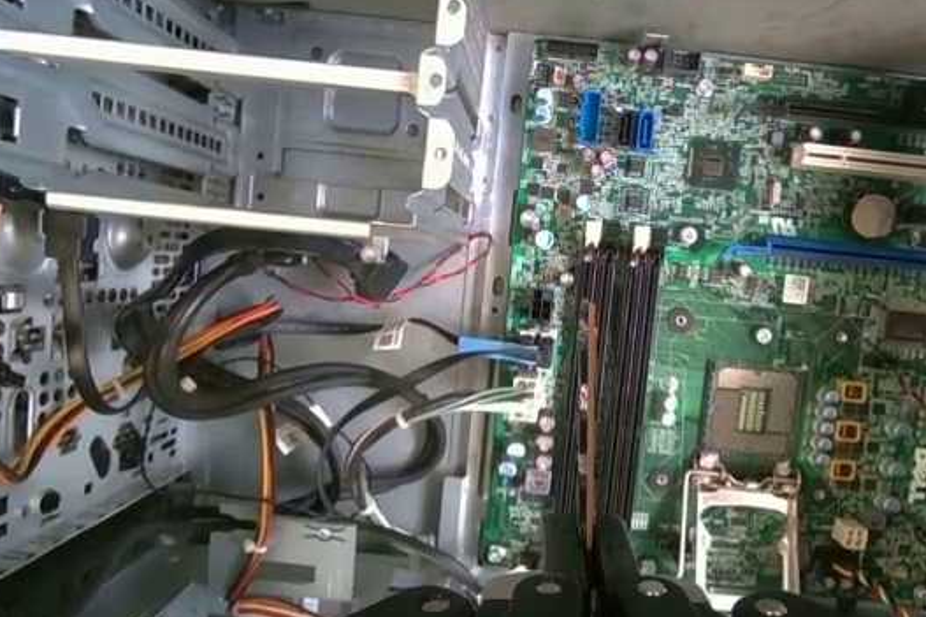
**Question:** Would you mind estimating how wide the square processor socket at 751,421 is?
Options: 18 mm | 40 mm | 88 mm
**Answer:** 40 mm

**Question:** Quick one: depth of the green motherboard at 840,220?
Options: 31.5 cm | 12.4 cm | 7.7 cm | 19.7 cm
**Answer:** 31.5 cm

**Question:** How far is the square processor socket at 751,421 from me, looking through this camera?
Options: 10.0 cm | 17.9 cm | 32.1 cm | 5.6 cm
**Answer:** 32.1 cm

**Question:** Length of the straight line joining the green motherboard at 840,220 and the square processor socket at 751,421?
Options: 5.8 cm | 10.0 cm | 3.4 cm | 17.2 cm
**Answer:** 10.0 cm

